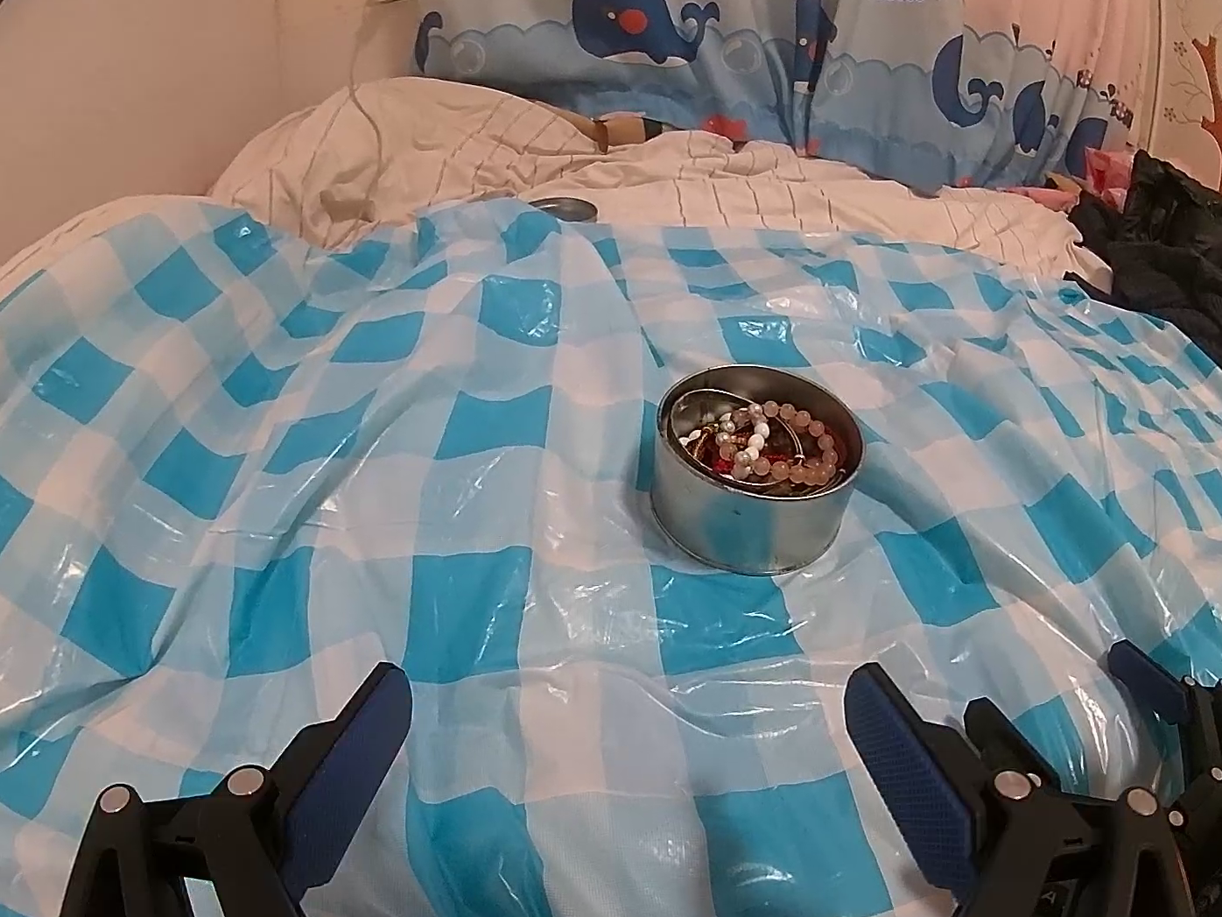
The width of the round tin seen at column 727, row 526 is 8.7 cm.
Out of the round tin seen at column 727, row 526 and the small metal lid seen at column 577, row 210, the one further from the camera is the small metal lid.
